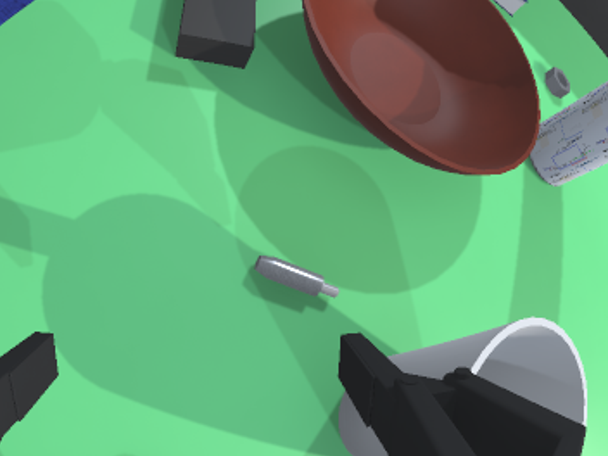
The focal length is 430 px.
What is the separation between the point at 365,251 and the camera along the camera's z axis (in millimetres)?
235

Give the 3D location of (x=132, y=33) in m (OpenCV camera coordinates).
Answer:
(-0.095, -0.110, 0.212)

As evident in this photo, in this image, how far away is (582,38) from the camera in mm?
454

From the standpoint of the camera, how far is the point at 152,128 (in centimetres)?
20.4

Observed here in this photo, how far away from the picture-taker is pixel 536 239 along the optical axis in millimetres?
299

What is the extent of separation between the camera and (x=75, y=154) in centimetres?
18.5

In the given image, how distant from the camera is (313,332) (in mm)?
212

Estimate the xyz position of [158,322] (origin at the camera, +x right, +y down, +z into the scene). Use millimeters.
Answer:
(-65, 44, 184)

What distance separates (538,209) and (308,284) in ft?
0.70

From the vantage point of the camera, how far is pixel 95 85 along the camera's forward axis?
0.20m

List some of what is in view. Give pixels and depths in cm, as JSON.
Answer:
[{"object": "plug", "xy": [294, 277], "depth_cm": 20.4}, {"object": "nut", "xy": [557, 82], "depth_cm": 35.6}, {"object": "bowl", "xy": [418, 54], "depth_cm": 29.1}]

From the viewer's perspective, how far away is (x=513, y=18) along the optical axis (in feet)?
1.25
